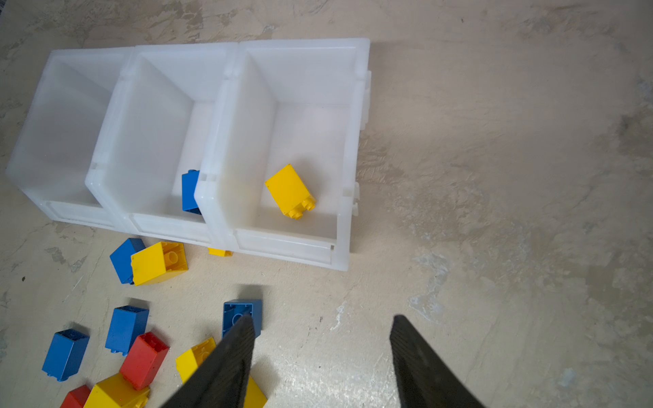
Input: Would the fingers be to the left of the blue brick at pixel column 236, row 306 in this picture? Format: JSON
Output: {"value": false}
Input: Horizontal position check: is the small yellow lego at pixel column 293, row 199 right or left of the dark blue lego at pixel column 69, row 343 in the image? Format: JSON
Output: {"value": "right"}
Input: As seen in the frame, should the dark blue lego at pixel column 69, row 343 be carried up or down to reach the small yellow lego at pixel column 293, row 199? Format: JSON
Output: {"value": "up"}
